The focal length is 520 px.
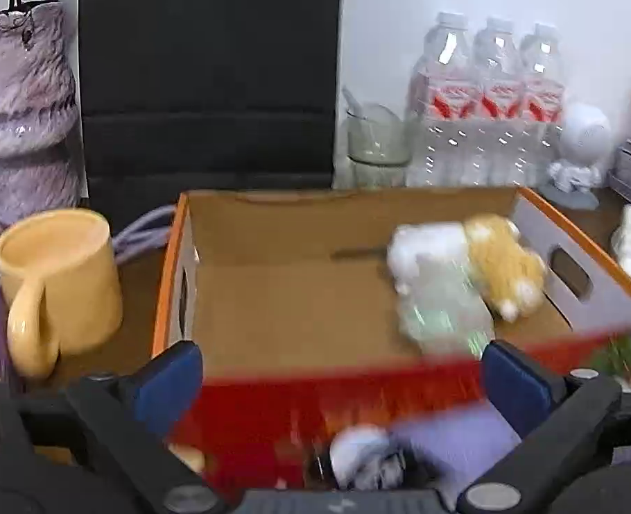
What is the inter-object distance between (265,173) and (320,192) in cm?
7.8

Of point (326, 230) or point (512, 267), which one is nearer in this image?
point (512, 267)

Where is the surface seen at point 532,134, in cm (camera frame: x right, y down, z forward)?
(27.1, -15.1, 59.4)

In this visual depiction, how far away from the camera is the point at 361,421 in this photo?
0.291 metres

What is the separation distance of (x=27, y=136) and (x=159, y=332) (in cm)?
31.1

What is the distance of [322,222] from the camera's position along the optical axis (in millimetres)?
475

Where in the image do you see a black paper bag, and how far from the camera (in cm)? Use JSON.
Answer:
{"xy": [211, 46], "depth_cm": 44.7}

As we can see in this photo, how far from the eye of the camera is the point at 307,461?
0.276 m

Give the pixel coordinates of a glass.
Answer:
[378, 142]

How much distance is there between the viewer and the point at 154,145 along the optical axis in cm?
48.7

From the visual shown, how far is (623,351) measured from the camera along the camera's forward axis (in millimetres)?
304

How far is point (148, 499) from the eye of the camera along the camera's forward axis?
0.061m

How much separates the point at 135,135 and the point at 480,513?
0.488 m

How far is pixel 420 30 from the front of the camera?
0.563 m

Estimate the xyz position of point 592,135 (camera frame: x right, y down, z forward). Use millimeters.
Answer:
(350, -150, 576)

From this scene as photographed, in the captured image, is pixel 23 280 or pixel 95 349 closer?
pixel 23 280

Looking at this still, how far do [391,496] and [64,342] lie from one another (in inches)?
13.96

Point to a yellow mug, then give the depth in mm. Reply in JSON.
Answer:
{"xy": [58, 281], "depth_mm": 329}

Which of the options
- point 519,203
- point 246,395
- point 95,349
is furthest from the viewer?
point 519,203

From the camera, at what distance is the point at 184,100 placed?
1.539 ft

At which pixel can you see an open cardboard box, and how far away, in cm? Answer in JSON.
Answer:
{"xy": [276, 281], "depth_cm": 46.2}
